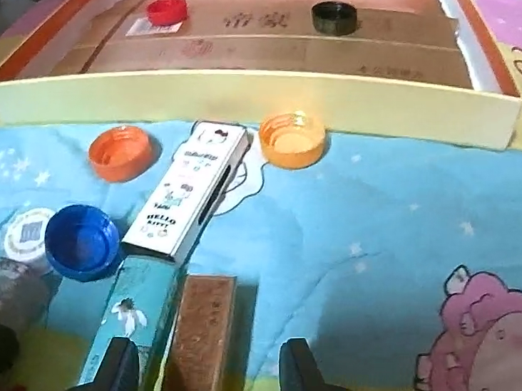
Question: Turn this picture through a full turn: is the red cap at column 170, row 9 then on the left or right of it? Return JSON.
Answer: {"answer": "left"}

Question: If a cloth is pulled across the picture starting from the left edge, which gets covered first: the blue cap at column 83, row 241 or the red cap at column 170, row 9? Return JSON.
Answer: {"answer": "the blue cap"}

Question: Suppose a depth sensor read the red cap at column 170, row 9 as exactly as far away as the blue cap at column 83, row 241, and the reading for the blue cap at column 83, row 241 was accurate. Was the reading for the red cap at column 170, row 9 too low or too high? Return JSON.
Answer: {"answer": "too low"}

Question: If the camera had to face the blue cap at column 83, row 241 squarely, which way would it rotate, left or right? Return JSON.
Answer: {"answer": "left"}

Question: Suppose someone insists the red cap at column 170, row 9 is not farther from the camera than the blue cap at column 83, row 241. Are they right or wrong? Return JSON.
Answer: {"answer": "wrong"}

